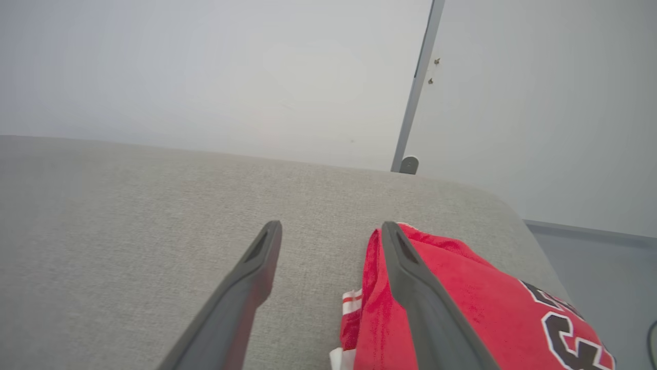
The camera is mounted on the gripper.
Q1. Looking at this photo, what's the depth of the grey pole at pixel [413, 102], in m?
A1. 0.526 metres.

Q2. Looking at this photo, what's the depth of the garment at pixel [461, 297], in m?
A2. 0.199 metres.

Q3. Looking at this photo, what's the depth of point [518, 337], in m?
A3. 0.176 metres.

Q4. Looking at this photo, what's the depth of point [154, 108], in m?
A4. 0.575 metres.

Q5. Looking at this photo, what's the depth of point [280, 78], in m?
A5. 0.504 metres.

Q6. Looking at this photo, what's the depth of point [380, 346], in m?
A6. 0.167 metres.

